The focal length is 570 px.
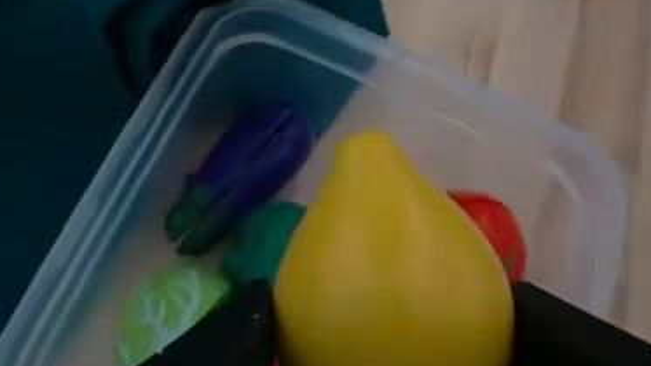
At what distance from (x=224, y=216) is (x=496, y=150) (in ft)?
0.480

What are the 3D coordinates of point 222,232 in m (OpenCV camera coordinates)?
(-0.040, 0.019, 0.218)

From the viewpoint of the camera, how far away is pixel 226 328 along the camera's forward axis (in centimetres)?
8.2

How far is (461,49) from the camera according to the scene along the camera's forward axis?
306 millimetres

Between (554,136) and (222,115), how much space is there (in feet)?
0.431

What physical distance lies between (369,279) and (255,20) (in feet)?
0.491

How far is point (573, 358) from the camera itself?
76 mm

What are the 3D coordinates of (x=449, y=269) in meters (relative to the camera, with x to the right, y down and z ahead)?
(0.020, 0.014, 0.089)

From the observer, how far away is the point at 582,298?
0.195 m

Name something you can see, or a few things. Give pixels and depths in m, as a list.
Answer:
- yellow lemon (391, 300): 0.086 m

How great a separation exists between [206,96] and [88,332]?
0.102m

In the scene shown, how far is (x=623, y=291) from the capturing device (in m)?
0.269

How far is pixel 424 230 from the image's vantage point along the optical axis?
0.091 metres

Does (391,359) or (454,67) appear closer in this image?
(391,359)

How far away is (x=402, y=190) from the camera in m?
0.095

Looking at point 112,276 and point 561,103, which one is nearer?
point 112,276

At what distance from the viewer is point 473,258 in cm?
9.2

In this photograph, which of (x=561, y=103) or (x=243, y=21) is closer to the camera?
(x=243, y=21)
